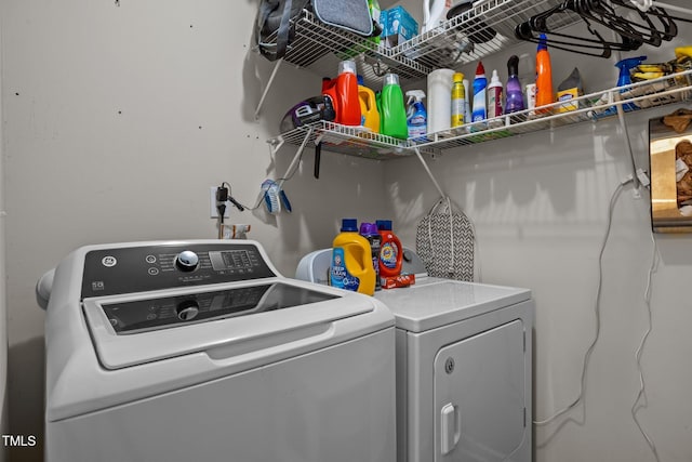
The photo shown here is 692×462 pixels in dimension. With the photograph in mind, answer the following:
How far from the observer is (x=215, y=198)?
1.76 m

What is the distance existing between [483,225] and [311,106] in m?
1.14

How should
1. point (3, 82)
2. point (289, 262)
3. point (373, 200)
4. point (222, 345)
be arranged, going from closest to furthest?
point (222, 345) → point (3, 82) → point (289, 262) → point (373, 200)

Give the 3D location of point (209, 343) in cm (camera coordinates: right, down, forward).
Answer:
(-29, 24, 75)

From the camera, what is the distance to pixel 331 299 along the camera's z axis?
1.13 meters

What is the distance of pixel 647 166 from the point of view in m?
1.47

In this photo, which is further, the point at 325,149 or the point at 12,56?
the point at 325,149

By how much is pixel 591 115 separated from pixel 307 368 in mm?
1584

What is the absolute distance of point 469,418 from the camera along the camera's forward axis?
133 cm

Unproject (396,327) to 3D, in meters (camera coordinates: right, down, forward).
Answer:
(0.17, 0.33, 1.22)

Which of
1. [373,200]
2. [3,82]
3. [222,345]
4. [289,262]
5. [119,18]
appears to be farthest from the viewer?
[373,200]

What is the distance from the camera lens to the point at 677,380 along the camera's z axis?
1.41 metres

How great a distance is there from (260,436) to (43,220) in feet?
3.99

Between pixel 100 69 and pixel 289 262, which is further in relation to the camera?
pixel 289 262

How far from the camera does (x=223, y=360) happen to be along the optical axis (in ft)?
2.48

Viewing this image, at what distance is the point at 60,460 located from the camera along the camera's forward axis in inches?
22.1

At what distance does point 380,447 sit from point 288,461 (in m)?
0.33

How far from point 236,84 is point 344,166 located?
0.80 m

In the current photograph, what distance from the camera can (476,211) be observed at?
2.04 meters

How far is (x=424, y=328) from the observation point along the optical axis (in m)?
1.17

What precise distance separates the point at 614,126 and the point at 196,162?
1.90 metres

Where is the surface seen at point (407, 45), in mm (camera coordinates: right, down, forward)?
(318, -964, 1856)

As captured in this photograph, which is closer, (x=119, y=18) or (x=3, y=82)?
(x=3, y=82)
